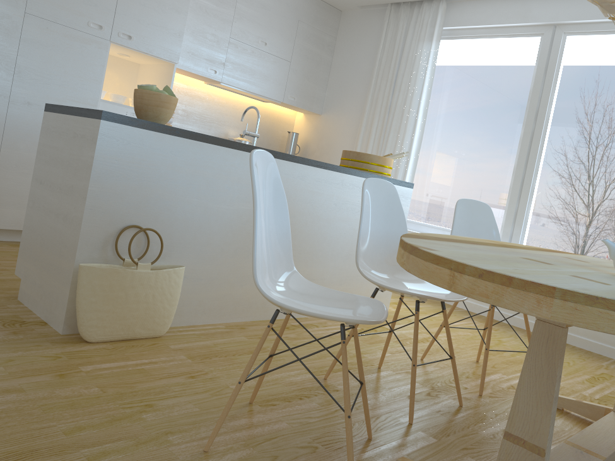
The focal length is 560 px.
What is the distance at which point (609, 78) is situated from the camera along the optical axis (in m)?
4.22

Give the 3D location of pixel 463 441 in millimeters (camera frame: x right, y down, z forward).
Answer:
(573, 773, 2109)

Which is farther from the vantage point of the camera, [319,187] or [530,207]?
[530,207]

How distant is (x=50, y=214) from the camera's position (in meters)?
2.53

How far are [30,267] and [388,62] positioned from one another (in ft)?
13.0

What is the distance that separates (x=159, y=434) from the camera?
5.62 ft

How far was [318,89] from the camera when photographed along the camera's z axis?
19.6 ft

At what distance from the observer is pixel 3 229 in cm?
388

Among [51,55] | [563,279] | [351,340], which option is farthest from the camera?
[51,55]

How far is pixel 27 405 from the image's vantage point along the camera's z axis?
1719 mm

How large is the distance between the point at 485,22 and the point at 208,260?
138 inches

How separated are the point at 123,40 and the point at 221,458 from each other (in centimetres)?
341

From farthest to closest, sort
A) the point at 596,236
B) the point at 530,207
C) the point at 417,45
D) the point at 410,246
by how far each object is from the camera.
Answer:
1. the point at 417,45
2. the point at 530,207
3. the point at 596,236
4. the point at 410,246

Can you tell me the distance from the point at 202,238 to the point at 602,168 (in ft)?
10.4

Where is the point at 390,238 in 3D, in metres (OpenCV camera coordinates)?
(0.39, 0.04, 2.61)

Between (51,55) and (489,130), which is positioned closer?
(51,55)

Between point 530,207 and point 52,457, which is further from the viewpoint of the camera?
point 530,207

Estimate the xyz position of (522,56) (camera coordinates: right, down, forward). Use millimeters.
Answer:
(1834, -1483, 4686)

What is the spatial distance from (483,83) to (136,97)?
11.2 ft

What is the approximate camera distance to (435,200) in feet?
17.0

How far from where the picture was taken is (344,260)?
3.62 meters

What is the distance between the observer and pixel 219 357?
246 cm

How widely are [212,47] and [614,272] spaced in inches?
156
